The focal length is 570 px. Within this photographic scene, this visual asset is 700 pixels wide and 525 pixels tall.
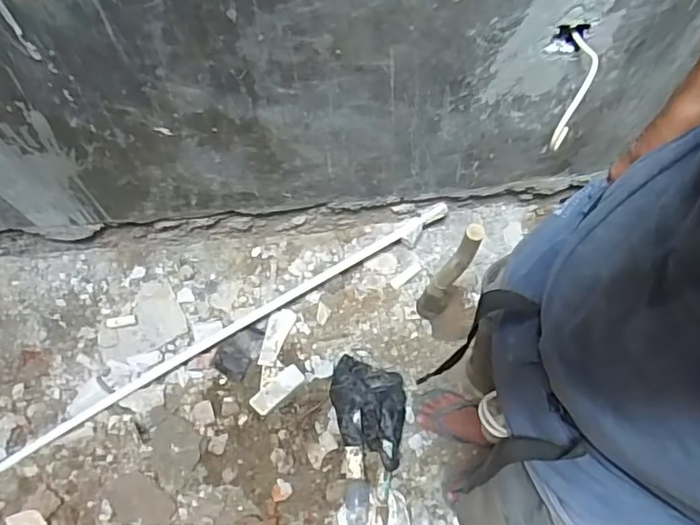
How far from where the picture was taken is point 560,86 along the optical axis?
3.667 feet

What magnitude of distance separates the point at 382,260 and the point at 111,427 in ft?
2.658

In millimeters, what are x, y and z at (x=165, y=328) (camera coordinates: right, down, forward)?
(-498, 178, 1542)

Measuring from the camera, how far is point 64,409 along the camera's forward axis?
1.464 metres

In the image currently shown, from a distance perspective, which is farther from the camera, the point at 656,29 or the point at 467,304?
the point at 467,304

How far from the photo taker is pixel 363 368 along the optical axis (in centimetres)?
141.5

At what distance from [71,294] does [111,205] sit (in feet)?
1.255

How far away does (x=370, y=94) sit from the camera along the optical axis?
1085mm

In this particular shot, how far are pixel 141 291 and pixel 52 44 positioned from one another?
79.6 cm

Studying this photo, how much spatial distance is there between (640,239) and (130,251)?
146.9 cm

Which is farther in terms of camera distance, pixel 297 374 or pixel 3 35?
pixel 297 374

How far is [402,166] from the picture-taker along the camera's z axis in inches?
51.65

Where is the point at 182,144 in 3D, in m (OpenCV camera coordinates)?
(-0.348, -0.244, 1.183)

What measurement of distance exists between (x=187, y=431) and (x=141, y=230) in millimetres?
544

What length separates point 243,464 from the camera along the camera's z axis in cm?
137.3

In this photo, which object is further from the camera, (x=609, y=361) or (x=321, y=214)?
(x=321, y=214)

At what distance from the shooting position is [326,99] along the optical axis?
1.084m

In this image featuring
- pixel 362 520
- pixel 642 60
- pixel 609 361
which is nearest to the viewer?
pixel 609 361

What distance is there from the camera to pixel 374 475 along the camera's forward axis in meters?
1.336

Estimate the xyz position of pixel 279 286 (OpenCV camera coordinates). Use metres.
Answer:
(-0.197, 0.067, 1.577)

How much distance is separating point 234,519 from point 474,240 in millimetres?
870

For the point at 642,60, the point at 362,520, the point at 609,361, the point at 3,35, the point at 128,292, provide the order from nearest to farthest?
the point at 609,361, the point at 3,35, the point at 642,60, the point at 362,520, the point at 128,292

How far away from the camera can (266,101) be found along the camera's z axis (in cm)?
107.7
